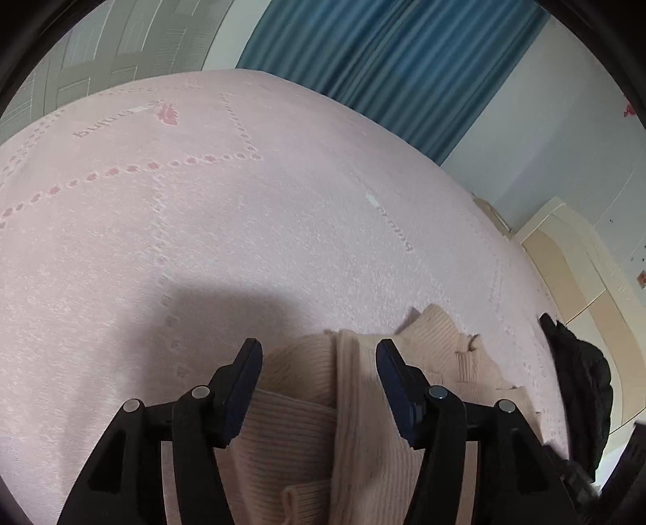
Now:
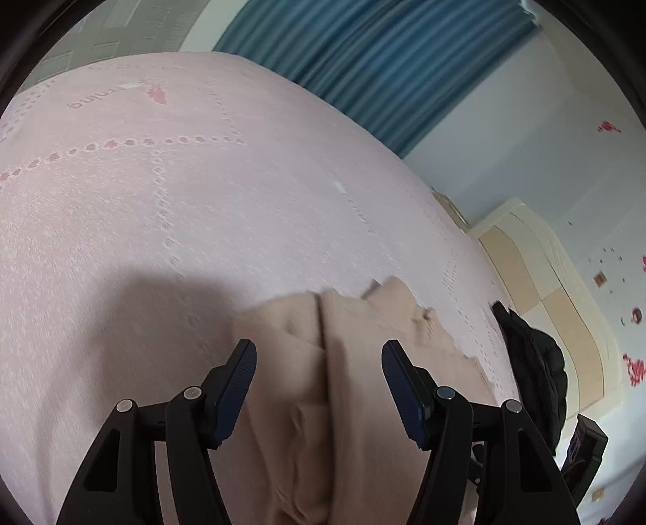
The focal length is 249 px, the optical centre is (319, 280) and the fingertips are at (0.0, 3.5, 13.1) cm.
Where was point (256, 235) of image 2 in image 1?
[266, 264]
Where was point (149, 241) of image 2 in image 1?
[141, 279]
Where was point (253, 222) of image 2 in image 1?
[265, 249]
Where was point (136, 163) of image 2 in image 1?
[136, 191]
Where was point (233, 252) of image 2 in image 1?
[237, 287]
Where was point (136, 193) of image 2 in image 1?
[132, 224]
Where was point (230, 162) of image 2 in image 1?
[242, 181]
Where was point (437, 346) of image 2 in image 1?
[482, 381]
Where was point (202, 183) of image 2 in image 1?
[207, 208]
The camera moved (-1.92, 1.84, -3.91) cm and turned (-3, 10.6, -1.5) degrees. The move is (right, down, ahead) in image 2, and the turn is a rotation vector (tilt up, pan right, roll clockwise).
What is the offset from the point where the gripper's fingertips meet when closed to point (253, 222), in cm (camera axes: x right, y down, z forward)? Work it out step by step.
Match in image 1: (265, 249)
Lens distortion: small
Without the rotation = (265, 249) rotated by (3, -10.6, 1.5) degrees = (215, 231)
Parallax in x = 215 - 253 = -38 px
Pixels from centre = 215 - 319 = -104 px
Depth = (focal length * move right - pixels from centre * move ahead) / parallax = (249 * (-1.92) - (-104) * (-3.91)) / (-38) = (-478.08 - 406.64) / (-38) = -884.72 / (-38) = 23.3 cm
Right of the camera: about -6.4 cm
Down from the camera: about -5.7 cm
Offset = (right, down, depth) - fingertips = (-6.4, -5.7, 23.3) - (0.0, 3.5, 13.1) = (-6.4, -9.2, 10.2) cm
If I closed now, would that point be between the fingertips? no
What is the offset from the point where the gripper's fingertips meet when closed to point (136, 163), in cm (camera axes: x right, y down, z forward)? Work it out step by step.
Match in image 1: (136, 191)
Lens distortion: large, but it mostly cancels out here
Without the rotation = (136, 191) rotated by (3, -10.6, 1.5) degrees = (50, 152)
Parallax in x = 50 - 136 = -86 px
Pixels from centre = 50 - 319 = -269 px
Depth = (focal length * move right - pixels from centre * move ahead) / parallax = (249 * (-1.92) - (-269) * (-3.91)) / (-86) = (-478.08 - 1051.79) / (-86) = -1529.87 / (-86) = 17.8 cm
Right of the camera: about -18.3 cm
Down from the camera: about -11.7 cm
Offset = (right, down, depth) - fingertips = (-18.3, -11.7, 17.8) - (0.0, 3.5, 13.1) = (-18.3, -15.2, 4.7) cm
If I closed now, would that point be between the fingertips? no
